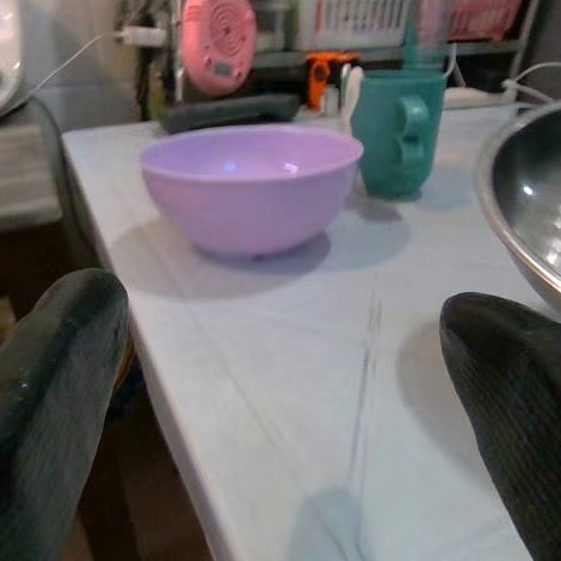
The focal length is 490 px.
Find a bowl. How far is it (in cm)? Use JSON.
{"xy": [249, 187], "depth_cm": 24.7}
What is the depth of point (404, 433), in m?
0.182
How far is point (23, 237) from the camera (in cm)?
41.5
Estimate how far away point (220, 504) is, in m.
0.158
